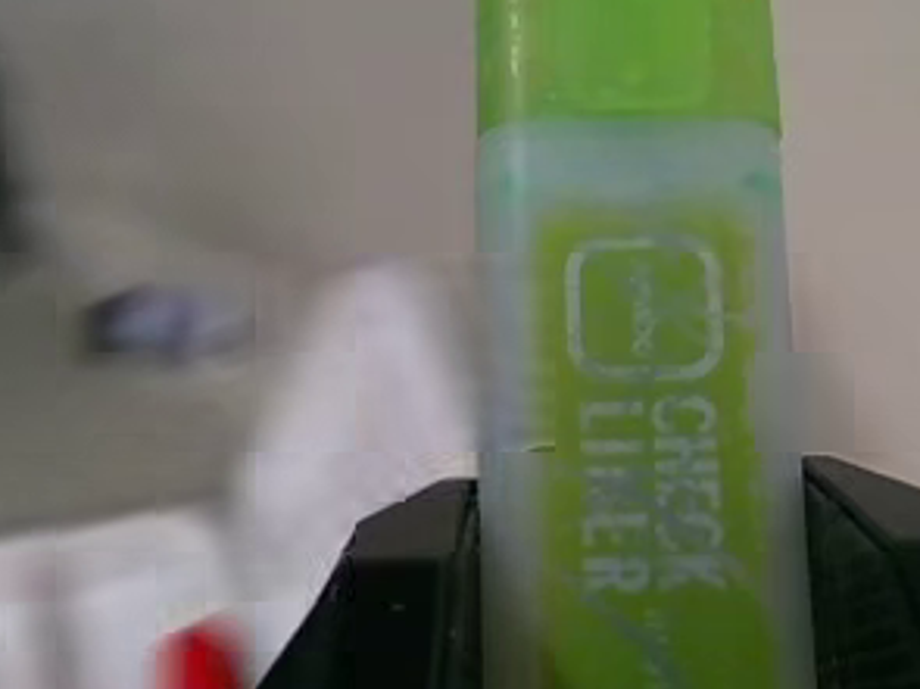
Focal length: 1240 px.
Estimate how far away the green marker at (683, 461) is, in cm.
8.7
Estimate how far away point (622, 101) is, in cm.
9.2
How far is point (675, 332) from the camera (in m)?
0.088
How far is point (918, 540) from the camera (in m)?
0.076
